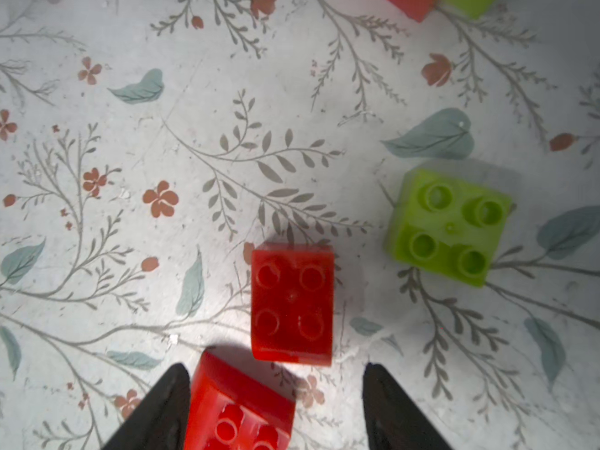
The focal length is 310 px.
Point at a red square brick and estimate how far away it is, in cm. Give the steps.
Location: (292, 304)
Edge pixels: (290, 363), (293, 247)
Apparent span = √((293 - 290)² + (363 - 247)²) = 116 px
True span ≈ 4.3 cm
Depth = focal length × true span / apparent span = 310 × 4.3 / 116 = 11.5 cm
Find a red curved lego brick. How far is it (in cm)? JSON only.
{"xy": [239, 422], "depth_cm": 12.0}
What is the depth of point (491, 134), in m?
0.121
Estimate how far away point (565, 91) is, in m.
0.116
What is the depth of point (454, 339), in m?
0.125
